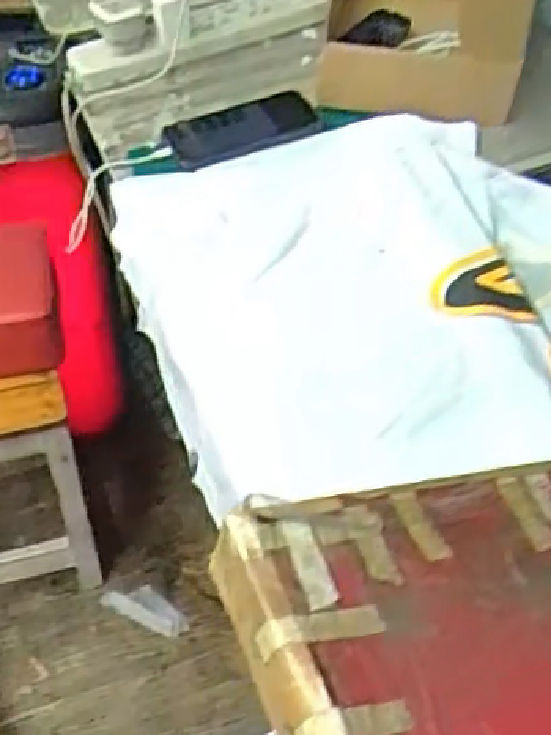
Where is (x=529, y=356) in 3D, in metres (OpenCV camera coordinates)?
(0.209, -0.006, 0.790)

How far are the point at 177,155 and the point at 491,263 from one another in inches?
14.43

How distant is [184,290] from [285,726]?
24.58 inches

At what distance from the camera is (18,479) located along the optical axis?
159.6 centimetres

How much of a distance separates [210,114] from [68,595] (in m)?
0.840

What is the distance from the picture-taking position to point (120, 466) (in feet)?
5.510

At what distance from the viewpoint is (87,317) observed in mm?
1431

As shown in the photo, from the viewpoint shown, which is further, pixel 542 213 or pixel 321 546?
pixel 542 213

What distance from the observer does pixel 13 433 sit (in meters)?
1.170

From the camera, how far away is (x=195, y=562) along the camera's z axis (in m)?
1.546

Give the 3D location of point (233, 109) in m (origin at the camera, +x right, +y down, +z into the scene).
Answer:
(-0.050, -0.282, 1.051)

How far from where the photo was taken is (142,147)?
3.380ft

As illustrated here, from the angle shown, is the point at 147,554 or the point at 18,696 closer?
the point at 18,696

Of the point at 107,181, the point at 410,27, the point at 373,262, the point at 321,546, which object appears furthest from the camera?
the point at 410,27

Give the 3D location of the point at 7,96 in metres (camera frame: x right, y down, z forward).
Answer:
(-0.360, -0.357, 1.233)

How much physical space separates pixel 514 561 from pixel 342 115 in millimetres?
761

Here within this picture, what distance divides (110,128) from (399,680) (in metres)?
0.872

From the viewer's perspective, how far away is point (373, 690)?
314 millimetres

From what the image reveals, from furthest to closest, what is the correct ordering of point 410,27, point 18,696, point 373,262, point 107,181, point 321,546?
point 18,696 → point 410,27 → point 107,181 → point 373,262 → point 321,546

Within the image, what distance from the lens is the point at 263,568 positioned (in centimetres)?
34.2

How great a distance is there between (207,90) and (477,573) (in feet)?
2.804

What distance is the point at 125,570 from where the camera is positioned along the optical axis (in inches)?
60.87
